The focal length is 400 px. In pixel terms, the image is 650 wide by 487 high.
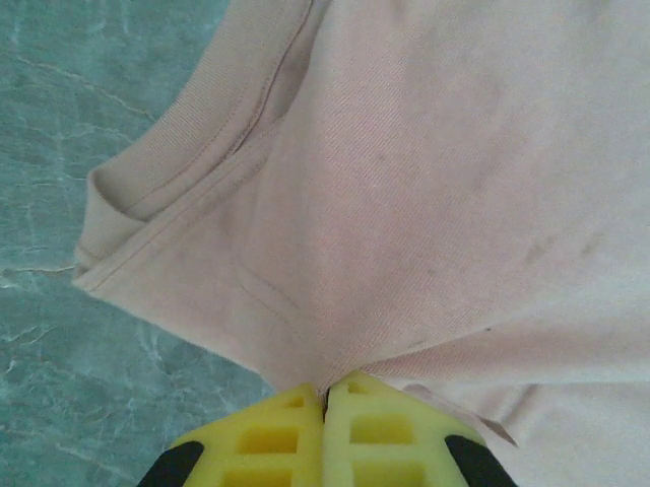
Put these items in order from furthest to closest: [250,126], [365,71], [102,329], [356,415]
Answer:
1. [102,329]
2. [250,126]
3. [365,71]
4. [356,415]

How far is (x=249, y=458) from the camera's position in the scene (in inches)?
2.46

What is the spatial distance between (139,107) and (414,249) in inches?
4.39

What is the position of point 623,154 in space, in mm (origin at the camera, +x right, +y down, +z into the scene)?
(106, -31, 138)

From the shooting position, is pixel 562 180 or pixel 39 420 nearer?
pixel 562 180

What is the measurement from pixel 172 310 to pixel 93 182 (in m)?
0.055

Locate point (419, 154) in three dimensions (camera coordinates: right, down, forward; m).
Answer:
(0.032, -0.029, 0.128)

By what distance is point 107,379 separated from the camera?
17.0 cm

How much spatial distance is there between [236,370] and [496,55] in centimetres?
15.4

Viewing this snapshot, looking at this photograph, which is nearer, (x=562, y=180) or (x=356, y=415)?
(x=356, y=415)

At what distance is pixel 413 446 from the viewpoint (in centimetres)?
6.3

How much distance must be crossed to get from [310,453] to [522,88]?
0.430ft

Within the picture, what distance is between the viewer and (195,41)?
0.464 ft

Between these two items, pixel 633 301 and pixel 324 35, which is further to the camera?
pixel 633 301

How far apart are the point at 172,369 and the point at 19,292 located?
6.9 cm

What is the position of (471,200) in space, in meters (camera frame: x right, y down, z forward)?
(0.051, -0.015, 0.133)

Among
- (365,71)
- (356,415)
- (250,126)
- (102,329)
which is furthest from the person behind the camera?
(102,329)

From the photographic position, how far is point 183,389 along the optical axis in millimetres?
171

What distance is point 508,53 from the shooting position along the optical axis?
5.19 inches

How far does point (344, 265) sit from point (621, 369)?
0.122 metres

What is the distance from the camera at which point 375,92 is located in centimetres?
12.2

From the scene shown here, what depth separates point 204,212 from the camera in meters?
0.149

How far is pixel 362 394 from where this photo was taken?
78 millimetres
